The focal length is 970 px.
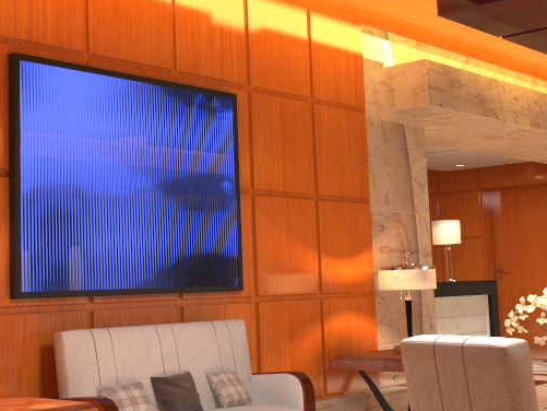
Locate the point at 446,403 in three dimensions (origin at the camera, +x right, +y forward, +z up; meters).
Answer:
(0.60, 3.48, -0.70)

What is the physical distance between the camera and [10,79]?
18.5 feet

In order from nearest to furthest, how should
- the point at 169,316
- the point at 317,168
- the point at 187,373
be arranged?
1. the point at 187,373
2. the point at 169,316
3. the point at 317,168

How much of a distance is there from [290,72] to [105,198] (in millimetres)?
2325

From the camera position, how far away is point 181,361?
616 centimetres

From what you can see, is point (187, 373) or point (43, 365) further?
point (187, 373)

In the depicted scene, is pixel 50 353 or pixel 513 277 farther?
pixel 513 277

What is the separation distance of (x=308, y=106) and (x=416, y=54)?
1.98 m

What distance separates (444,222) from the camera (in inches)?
523

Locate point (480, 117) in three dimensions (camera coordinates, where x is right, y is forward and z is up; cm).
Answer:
(203, 964, 87)

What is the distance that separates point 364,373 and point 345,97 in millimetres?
2334

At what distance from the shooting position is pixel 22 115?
564cm

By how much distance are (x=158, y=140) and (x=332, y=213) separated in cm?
207

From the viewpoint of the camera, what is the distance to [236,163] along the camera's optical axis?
7.10 meters

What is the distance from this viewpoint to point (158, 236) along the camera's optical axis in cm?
644

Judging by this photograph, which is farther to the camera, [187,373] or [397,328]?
[397,328]

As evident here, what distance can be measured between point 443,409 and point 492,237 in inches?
542

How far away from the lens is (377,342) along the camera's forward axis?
8420 mm

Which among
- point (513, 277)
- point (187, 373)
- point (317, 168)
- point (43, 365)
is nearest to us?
point (43, 365)

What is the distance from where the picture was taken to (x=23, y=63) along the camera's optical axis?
5.68 m

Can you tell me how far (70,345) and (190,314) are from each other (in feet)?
4.23

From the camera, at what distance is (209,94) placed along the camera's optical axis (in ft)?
22.8

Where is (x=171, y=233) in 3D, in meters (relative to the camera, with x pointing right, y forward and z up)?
(-0.69, 6.54, -0.19)
